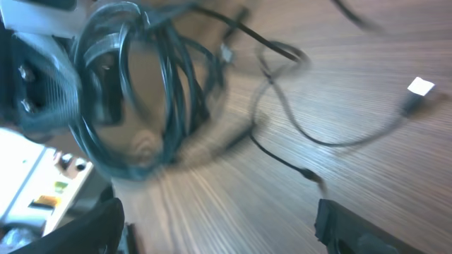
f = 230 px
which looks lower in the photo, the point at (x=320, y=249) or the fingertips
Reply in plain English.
The point at (x=320, y=249) is lower in the photo.
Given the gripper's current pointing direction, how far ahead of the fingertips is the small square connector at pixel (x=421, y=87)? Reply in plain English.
To be level with the small square connector at pixel (x=421, y=87), the gripper must still advance 0.147 m.
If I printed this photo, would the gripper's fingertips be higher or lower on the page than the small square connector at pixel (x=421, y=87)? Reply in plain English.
The gripper's fingertips are lower in the photo.
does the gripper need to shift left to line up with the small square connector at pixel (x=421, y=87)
nope
